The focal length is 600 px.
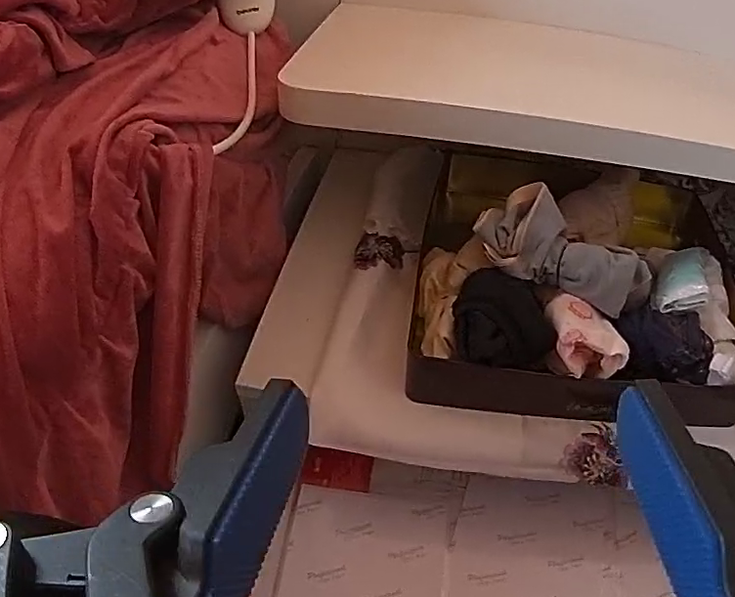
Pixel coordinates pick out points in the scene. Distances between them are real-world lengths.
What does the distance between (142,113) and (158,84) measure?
60mm

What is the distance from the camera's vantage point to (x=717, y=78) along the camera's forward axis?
49.8 centimetres

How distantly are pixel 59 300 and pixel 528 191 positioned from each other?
13.41 inches

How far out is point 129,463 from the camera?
38.6 cm

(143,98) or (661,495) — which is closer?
(661,495)

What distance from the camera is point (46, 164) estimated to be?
334 millimetres

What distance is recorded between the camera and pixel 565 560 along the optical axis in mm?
462

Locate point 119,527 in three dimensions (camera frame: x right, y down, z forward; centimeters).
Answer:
(-3.8, 3.5, 8.0)

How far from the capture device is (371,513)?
1.647 ft

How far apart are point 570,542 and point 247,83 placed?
1.581ft

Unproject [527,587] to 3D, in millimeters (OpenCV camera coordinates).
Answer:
(122, 245, 447)

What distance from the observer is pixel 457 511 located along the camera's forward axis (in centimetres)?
50.1

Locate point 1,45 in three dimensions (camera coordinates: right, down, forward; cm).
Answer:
(-25.2, -15.3, 32.0)

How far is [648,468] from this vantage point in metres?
0.10

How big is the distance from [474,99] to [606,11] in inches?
10.11

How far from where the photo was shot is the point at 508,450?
1.401 feet

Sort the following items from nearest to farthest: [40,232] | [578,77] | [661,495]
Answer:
[661,495], [40,232], [578,77]

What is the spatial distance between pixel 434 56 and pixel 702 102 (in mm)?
245

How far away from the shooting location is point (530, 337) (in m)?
0.40

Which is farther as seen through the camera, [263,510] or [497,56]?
[497,56]

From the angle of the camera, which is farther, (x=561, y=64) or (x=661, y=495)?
(x=561, y=64)

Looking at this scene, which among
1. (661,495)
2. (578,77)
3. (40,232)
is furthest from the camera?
(578,77)

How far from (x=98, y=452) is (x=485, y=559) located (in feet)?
1.03
